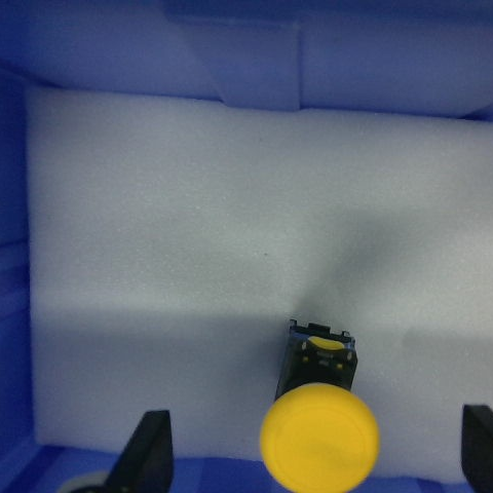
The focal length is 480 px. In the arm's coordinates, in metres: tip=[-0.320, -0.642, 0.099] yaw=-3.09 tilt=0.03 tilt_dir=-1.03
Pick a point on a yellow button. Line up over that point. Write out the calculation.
Yellow button: at (320, 431)
Spot straight below the gripper: (313, 418)
Error right in the picture ~ 0.002 m
Error up in the picture ~ 0.001 m
Picture right, in the arm's axes = (cos(yaw), sin(yaw)) = (cos(-3.09), sin(-3.09)) = (-0.999, -0.052)
Picture up, in the arm's axes = (-sin(yaw), cos(yaw)) = (0.052, -0.999)
Move = error right * picture right + error up * picture up = 0.002 * (-0.999, -0.052) + 0.001 * (0.052, -0.999) = (-0.002, -0.001) m
Goal = tip + move = (-0.320, -0.642) + (-0.002, -0.001) = (-0.322, -0.643) m
Distance to move = sqrt((-0.002)**2 + (-0.001)**2) = 0.002 m
Lined up before moving (within 0.02 m)? 0.002 < 0.02, so yes
